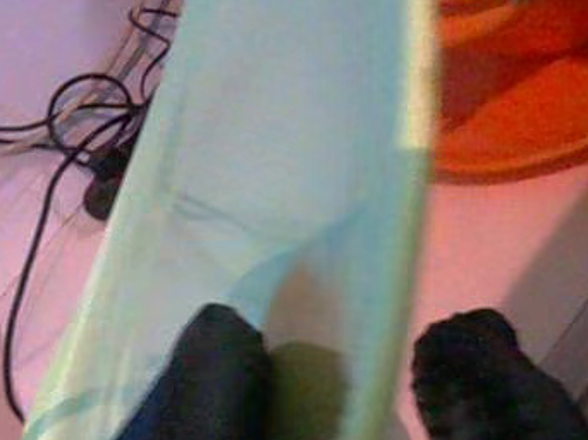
Operator: How far does the point at x=581, y=61 lie from the point of view of this shot, in inches? Reply in plain English.
Robot: The point at x=581, y=61 has a depth from the camera of 11.9 inches.
Operator: How far does the point at x=463, y=416 lie from the point of view of this shot, in inches? Reply in plain English.
Robot: The point at x=463, y=416 has a depth from the camera of 3.0 inches.
Operator: How far does the point at x=181, y=66 lie from the point of view of this shot, in inches? Reply in plain English.
Robot: The point at x=181, y=66 has a depth from the camera of 8.5 inches.
Operator: How far does the point at x=224, y=327 lie from the point of view of this shot, in inches? Reply in plain English.
Robot: The point at x=224, y=327 has a depth from the camera of 3.4 inches.
Operator: How far does the point at x=287, y=365 lie from the point of view of this shot, in inches? Reply in plain English.
Robot: The point at x=287, y=365 has a depth from the camera of 3.5 inches.
Operator: How far does the point at x=545, y=64 lie from the point of view of this shot, in inches? Reply in plain English.
Robot: The point at x=545, y=64 has a depth from the camera of 12.5 inches.
Operator: How far back from the lens is the point at x=183, y=188, in inches? Reply in plain English.
Robot: The distance between the lens and the point at x=183, y=188 is 7.8 inches.
Operator: Not the pixel distance, the real one: how far is the point at x=224, y=327 from the point at x=545, y=64, in inches? Reply in plain English.
Robot: A string stretched from the point at x=224, y=327 to the point at x=545, y=64 would measure 10.9 inches.
